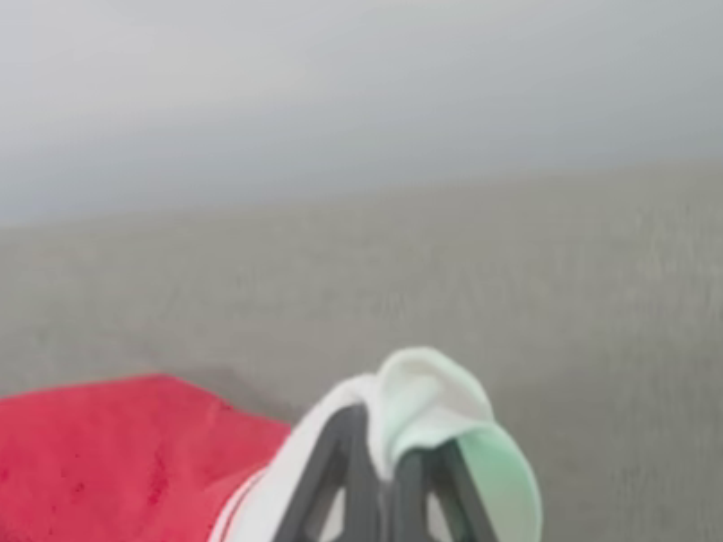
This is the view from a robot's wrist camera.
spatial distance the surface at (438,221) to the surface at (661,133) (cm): 21
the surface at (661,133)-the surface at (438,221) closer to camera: surface at (438,221)
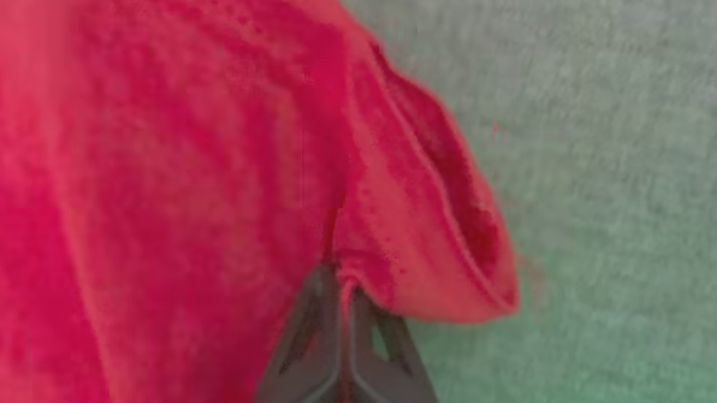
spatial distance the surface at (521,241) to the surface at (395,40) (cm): 4
